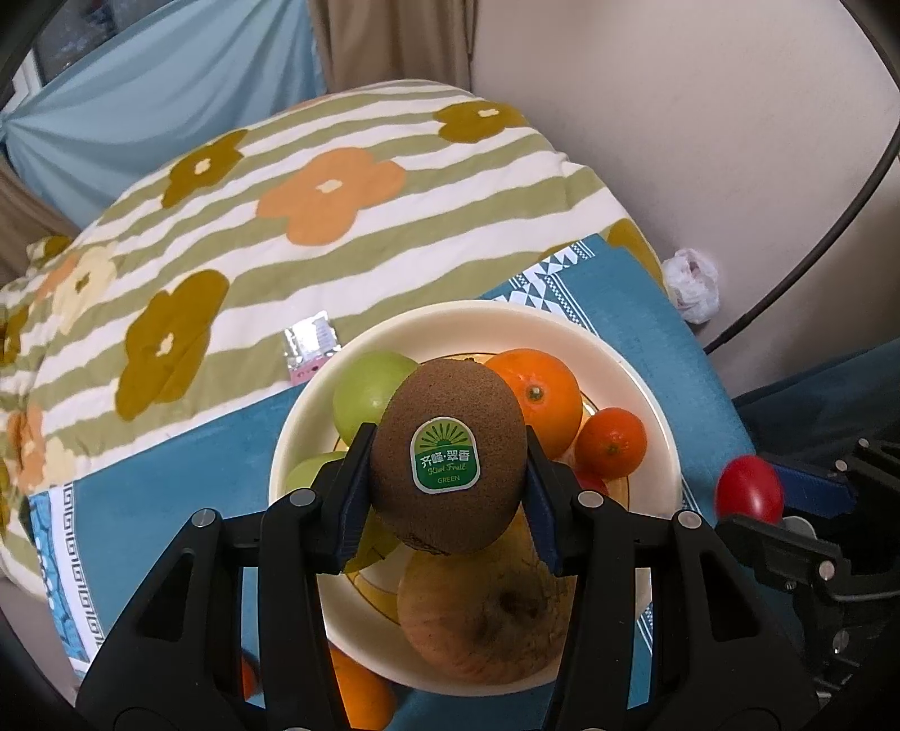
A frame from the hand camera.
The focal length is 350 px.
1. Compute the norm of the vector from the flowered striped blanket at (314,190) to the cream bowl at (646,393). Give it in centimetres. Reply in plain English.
It's about 62.9 cm.
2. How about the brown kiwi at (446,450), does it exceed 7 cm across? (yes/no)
no
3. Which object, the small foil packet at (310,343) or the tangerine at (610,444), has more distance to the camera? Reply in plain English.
the small foil packet
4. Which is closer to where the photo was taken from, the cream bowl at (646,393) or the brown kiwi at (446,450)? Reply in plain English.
The brown kiwi sits closer.
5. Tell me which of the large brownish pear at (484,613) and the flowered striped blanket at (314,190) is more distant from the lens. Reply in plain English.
The more distant is the flowered striped blanket.
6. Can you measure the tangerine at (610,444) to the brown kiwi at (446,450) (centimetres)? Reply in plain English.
Around 9.8 cm.
